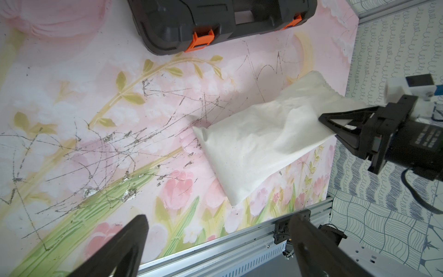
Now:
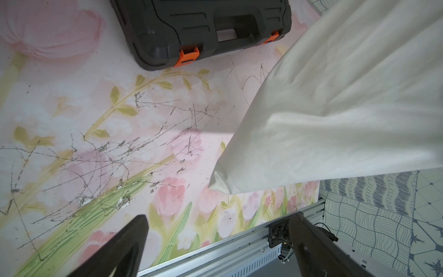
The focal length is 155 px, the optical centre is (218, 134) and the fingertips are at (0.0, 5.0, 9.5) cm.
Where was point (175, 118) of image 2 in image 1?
[184, 108]
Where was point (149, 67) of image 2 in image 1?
[158, 50]
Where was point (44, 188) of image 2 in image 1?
[48, 178]
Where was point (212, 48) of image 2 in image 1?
[228, 32]
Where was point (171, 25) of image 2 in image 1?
[184, 1]
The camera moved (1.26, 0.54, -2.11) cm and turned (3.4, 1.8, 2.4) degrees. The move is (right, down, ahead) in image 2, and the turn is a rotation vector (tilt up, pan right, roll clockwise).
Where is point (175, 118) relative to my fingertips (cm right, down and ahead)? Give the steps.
In image 1: (184, 108)
Lens distortion: small
Without the rotation = (184, 108) rotated by (-3.4, -1.8, -2.4) degrees = (178, 119)
Shift in x = 178 - 175 = 3 px, too small to triangulate
Depth ≈ 30.6 cm
Right of the camera ≈ -8.5 cm
Down from the camera ≈ -3.0 cm
Offset = (right, down, depth) - fingertips = (-8.5, -3.0, 30.6) - (0.0, 5.0, 9.5) = (-8.5, -8.0, 21.1) cm
Would the fingertips close on that exact spot? no
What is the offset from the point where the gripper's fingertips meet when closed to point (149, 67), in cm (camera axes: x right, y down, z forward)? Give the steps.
In image 1: (158, 50)
Lens distortion: small
Without the rotation = (158, 50) rotated by (-3.4, -1.8, -2.4) degrees = (151, 63)
Shift in y = 63 - 67 = -4 px, too small to triangulate
Depth ≈ 23.0 cm
Right of the camera ≈ -10.3 cm
Down from the camera ≈ -9.4 cm
Offset = (right, down, depth) - fingertips = (-10.3, -9.4, 23.0) - (0.0, 5.0, 9.5) = (-10.3, -14.4, 13.5) cm
Would the fingertips close on that exact spot? no
